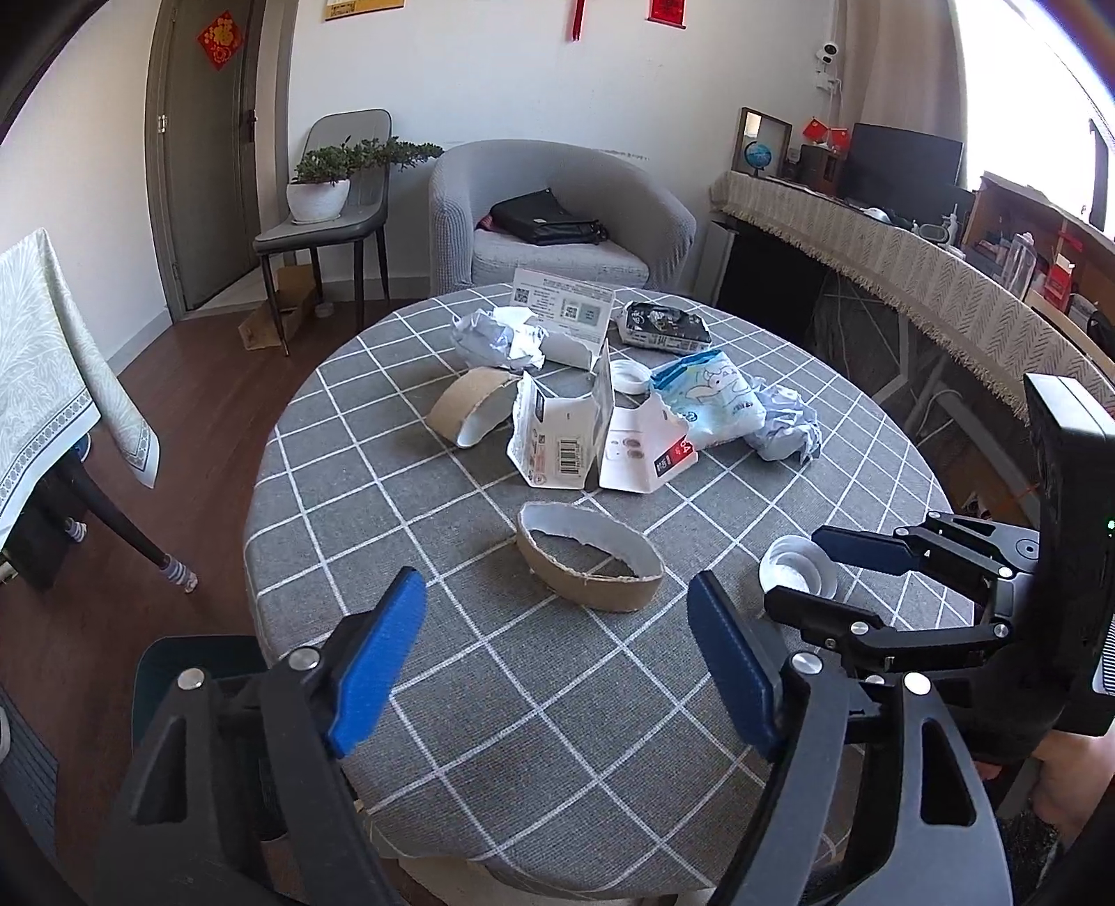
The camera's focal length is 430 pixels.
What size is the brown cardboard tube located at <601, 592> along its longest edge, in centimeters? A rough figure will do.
Roughly 6 centimeters.
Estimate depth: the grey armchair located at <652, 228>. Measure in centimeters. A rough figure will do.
Approximately 105 centimeters.
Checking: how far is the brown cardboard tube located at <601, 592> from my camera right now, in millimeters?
Close to 153 millimeters.
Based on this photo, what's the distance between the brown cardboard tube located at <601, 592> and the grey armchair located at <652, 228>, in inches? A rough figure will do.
I'd say 46 inches.
